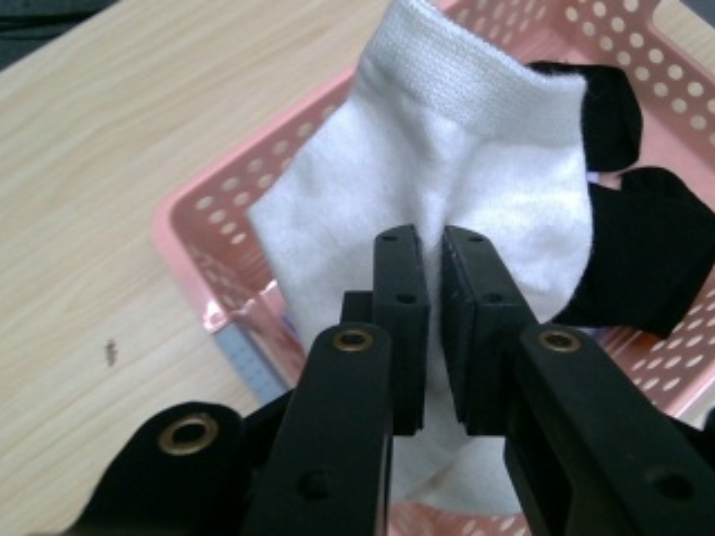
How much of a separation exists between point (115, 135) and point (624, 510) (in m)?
0.36

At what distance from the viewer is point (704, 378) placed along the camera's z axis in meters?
0.18

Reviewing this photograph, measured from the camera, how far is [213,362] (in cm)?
28.6

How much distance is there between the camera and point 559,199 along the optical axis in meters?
0.13

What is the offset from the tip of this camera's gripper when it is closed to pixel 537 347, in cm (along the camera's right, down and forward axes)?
(0.9, 0.6, -3.9)

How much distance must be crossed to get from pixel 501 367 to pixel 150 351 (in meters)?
0.26

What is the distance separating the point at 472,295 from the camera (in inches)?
3.34

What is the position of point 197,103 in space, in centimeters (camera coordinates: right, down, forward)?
(-10.7, -11.1, 33.4)

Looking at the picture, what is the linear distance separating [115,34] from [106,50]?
1.4cm

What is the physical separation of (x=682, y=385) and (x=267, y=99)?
289mm

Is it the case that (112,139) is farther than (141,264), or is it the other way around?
(112,139)

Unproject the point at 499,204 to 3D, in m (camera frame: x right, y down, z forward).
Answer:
(0.039, -0.017, 0.130)

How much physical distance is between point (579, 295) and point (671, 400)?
77 millimetres

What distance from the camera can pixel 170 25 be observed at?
0.35 meters

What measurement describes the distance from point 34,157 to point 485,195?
32.4 centimetres

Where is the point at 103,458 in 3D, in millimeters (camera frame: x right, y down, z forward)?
(-140, 106, 278)

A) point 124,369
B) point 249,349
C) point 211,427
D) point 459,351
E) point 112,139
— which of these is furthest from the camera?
point 112,139

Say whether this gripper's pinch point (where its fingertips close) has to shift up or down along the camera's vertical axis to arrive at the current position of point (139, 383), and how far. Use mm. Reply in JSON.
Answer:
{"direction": "down", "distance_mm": 60}

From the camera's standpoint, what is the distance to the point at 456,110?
11.5cm

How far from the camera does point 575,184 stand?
0.430ft

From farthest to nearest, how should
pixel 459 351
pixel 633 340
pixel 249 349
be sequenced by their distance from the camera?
pixel 633 340, pixel 249 349, pixel 459 351

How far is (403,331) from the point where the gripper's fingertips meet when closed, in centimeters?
2.9

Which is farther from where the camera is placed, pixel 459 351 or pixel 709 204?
pixel 709 204

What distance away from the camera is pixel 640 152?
28.4 centimetres

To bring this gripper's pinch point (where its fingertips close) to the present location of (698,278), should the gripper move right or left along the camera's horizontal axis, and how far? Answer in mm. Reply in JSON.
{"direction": "right", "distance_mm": 165}

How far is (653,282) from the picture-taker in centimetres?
24.4
